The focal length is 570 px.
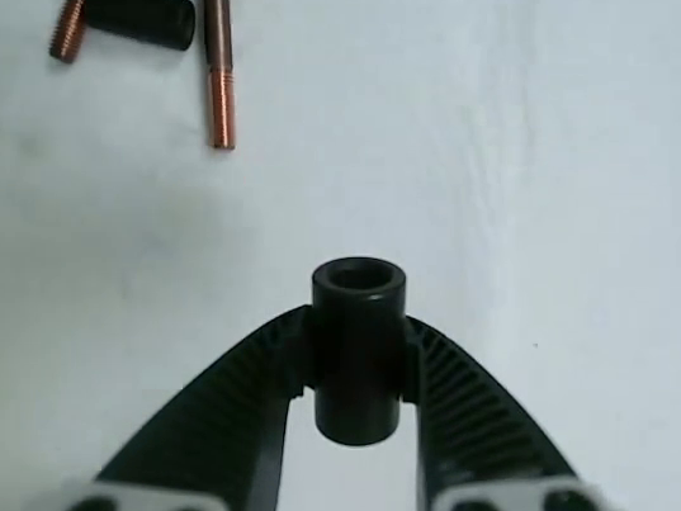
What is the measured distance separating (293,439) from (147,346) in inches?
2.49

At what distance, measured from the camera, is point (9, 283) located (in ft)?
0.701

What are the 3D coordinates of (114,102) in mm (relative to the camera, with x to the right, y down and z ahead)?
(-84, -57, 219)

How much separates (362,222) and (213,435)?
136 millimetres

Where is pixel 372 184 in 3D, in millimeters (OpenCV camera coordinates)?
(12, -28, 222)

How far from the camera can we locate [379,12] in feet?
0.739

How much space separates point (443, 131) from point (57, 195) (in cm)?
14.6

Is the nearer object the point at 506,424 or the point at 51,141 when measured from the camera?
the point at 506,424

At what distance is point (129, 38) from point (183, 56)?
1.9 cm

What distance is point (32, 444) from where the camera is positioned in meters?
0.211

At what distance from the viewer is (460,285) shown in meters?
0.221

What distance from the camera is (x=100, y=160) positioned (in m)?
0.218

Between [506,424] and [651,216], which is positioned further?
[651,216]

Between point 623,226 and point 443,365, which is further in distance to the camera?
point 623,226

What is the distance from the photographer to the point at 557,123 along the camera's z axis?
0.227m

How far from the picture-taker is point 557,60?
0.228m

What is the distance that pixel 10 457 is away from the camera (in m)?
0.210
